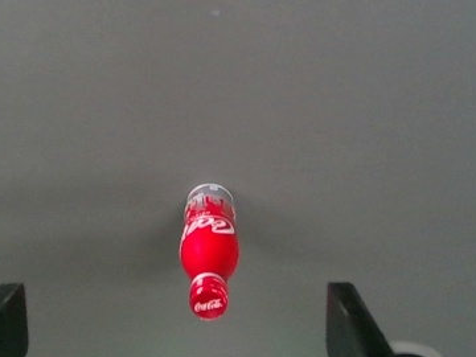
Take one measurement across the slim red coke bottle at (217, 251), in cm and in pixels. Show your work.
Real size ≈ 5.0 cm
Opposite edges: (180, 251), (238, 251)
Size in the image = 238 − 180 = 58 px
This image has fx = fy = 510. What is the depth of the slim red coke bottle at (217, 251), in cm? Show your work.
Depth = focal length × real size / size in the image = 510 × 5.0 / 58 = 44.0 cm
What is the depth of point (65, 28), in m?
0.511
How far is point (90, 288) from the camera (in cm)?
57.8
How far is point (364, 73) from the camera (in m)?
0.524
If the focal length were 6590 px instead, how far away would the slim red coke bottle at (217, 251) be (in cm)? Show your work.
Depth = focal length × real size / size in the image = 6590 × 5.0 / 58 = 568.1 cm
